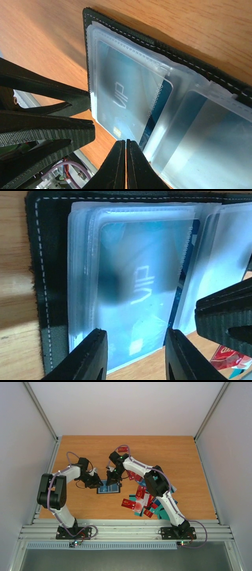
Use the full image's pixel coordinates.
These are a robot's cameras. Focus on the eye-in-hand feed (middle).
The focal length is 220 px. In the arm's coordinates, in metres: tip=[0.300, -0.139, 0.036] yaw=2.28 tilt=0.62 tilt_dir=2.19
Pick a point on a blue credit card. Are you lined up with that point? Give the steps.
Blue credit card: at (142, 293)
Where the gripper would land if lowered vertically: (117, 319)
Error right in the image ~ 0.015 m
Error up in the image ~ 0.010 m
Image right, in the arm's axes = (cos(yaw), sin(yaw)) = (cos(2.28), sin(2.28)) = (-0.651, 0.759)
Image up, in the arm's axes = (-sin(yaw), cos(yaw)) = (-0.759, -0.651)
Move = error right * image right + error up * image up = 0.015 * (-0.651, 0.759) + 0.010 * (-0.759, -0.651) = (-0.017, 0.005) m
Goal = tip + move = (0.300, -0.139) + (-0.017, 0.005) = (0.283, -0.134) m
Length of the move = sqrt((-0.017)**2 + 0.005**2) = 0.018 m
Lined up (within 0.02 m)? 0.018 < 0.02, so yes
